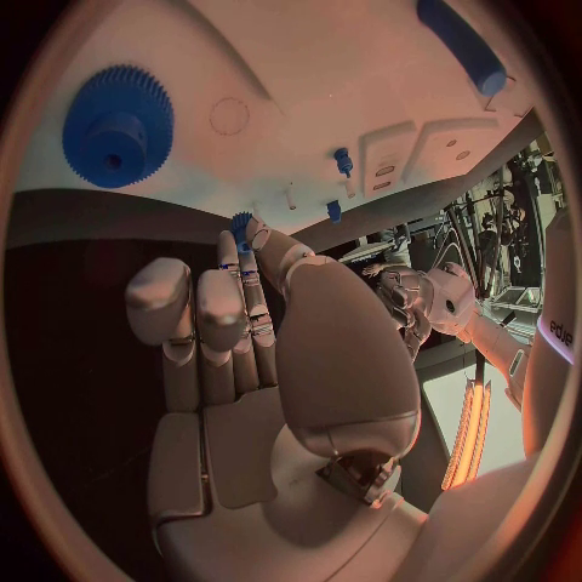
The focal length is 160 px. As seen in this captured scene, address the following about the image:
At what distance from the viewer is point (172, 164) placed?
83 millimetres

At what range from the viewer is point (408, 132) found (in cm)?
9.2

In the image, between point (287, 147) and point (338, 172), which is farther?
point (338, 172)

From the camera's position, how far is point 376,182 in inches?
6.79

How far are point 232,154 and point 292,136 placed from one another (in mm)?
45

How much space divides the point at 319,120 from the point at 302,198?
0.359ft

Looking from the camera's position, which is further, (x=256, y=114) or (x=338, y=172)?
(x=338, y=172)

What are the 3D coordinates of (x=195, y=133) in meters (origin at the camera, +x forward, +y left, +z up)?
(0.072, 0.054, 0.075)

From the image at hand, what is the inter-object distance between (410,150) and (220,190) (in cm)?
19.3

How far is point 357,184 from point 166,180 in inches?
8.38

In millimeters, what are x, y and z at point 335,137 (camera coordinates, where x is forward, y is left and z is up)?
(106, -39, 98)

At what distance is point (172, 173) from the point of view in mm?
91

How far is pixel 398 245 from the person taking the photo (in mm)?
1190

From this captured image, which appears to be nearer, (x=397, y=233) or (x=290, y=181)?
(x=290, y=181)

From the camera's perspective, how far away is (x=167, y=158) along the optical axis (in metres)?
0.077

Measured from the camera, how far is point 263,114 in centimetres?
7.6

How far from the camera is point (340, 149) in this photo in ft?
0.397
